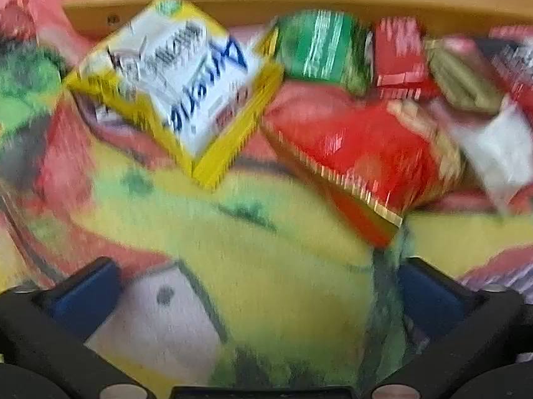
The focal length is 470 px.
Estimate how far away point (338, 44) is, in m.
0.23
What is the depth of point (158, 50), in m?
0.21
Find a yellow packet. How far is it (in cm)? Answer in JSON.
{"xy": [173, 73], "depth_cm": 20.3}
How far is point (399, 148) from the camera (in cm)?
15.8
